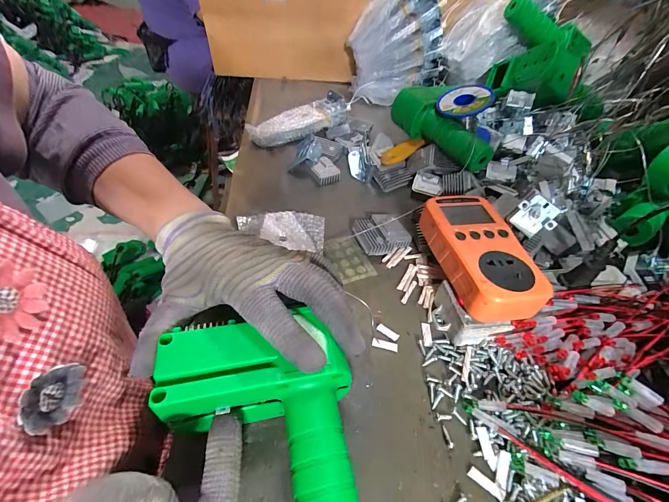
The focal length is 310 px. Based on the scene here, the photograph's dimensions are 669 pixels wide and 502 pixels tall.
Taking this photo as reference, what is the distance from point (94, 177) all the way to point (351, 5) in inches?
23.65

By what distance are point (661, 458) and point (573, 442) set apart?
46mm

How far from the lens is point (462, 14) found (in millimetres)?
564

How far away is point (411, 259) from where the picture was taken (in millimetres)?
338

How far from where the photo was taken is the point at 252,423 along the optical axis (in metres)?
0.220

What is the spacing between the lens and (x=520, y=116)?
477 mm

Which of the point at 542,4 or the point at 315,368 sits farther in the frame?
the point at 542,4

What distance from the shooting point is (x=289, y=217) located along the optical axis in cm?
34.8

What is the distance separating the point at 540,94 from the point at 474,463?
483mm

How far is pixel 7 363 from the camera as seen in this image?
0.153 meters

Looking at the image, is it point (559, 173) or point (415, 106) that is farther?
point (415, 106)

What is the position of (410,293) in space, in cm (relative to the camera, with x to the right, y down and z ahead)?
(7.5, 4.2, 30.8)

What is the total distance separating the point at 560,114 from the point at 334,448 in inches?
20.96

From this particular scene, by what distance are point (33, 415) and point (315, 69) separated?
2.174 feet

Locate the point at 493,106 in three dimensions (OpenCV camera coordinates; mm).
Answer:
(255, -231, 501)

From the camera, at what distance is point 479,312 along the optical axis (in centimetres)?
24.3

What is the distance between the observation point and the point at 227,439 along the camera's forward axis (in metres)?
0.180

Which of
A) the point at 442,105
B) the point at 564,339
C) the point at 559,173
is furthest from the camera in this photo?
the point at 442,105

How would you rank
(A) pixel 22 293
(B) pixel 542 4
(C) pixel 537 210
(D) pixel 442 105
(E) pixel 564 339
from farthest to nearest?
1. (B) pixel 542 4
2. (D) pixel 442 105
3. (C) pixel 537 210
4. (E) pixel 564 339
5. (A) pixel 22 293

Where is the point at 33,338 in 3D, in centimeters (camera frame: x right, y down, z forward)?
(-15.9, 4.6, 16.4)

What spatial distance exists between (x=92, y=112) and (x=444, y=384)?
1.290 feet

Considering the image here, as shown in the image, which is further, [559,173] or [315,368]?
[559,173]

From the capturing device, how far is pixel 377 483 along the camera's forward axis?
20.4cm
